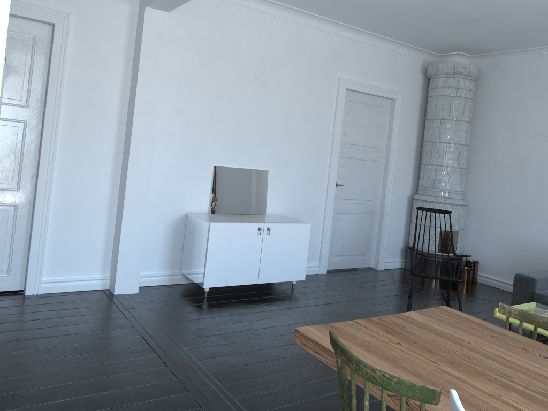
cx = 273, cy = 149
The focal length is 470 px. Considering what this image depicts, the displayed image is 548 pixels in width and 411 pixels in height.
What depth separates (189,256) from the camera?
4702 mm

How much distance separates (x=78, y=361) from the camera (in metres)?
2.98

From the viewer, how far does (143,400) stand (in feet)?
8.60

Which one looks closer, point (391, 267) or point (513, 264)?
point (513, 264)

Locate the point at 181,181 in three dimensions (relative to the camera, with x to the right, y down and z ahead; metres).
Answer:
(-0.95, 0.32, 4.81)

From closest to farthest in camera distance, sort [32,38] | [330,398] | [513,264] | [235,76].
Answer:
[330,398] < [32,38] < [235,76] < [513,264]

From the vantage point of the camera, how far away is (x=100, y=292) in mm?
4318

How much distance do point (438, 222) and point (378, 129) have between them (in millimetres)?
1469

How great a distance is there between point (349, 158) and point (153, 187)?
2.66m

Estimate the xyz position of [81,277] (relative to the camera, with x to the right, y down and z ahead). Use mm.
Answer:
(-1767, 1174, 4316)

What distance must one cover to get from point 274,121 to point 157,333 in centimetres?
268

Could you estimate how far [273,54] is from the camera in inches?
211

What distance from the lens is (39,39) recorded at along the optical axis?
4.07 meters

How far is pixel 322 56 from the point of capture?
5.75 m

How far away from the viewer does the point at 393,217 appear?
6.60m

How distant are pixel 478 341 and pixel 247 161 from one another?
3449mm

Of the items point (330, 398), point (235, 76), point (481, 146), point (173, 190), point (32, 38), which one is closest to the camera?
point (330, 398)

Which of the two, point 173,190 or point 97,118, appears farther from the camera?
point 173,190

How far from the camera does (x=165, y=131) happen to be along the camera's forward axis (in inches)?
184

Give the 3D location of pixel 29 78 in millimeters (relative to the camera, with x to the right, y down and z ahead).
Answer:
(-2099, -609, 4050)

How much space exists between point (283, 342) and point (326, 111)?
9.85 ft

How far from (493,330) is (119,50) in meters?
3.75

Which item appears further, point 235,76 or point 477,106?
point 477,106
